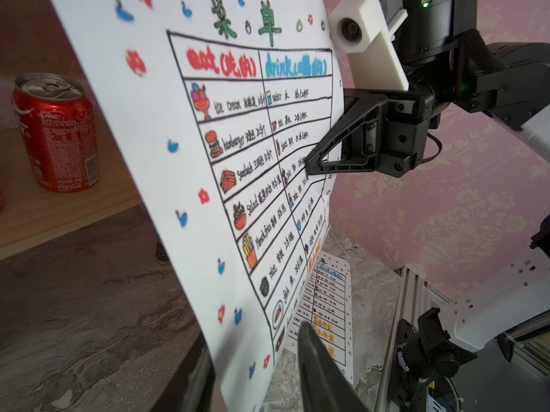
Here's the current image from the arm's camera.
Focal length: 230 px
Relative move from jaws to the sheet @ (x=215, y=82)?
16 mm left, 87 mm up and 36 mm forward, relative to the hand.
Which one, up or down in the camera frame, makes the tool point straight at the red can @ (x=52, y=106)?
Up in the wrist-cam view.
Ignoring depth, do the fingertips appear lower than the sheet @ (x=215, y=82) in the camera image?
Yes.
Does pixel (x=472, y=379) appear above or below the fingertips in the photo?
Pixel (x=472, y=379) appears below the fingertips in the photo.
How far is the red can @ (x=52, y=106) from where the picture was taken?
220 mm from the camera.
